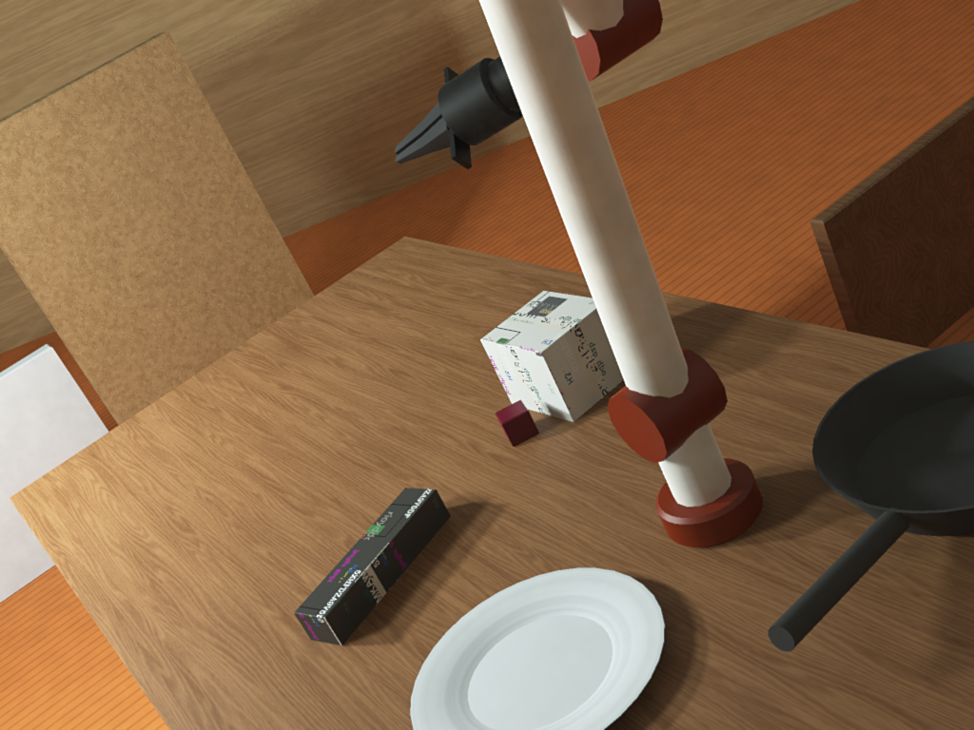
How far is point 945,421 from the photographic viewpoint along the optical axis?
112.8 cm

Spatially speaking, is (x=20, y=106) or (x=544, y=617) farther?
(x=20, y=106)

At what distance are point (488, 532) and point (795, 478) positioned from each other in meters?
0.32

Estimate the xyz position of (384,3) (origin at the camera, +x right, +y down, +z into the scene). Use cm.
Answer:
(-35.8, -126.6, 438.8)

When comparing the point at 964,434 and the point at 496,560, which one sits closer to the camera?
the point at 964,434

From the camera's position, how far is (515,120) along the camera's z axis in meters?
1.17

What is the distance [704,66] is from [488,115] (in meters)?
3.47

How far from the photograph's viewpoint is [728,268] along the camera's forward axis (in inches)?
118.97

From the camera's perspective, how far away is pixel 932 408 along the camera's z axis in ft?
3.78

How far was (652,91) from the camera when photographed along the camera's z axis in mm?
4432

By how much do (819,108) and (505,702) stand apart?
2941mm

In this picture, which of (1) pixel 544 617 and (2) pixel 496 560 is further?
(2) pixel 496 560

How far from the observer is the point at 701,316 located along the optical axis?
1.50m

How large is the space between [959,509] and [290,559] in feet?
2.45

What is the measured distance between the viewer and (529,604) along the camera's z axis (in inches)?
45.12

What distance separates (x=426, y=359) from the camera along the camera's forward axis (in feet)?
5.65

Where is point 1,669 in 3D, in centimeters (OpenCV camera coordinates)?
(-110.1, 69.1, 284.5)
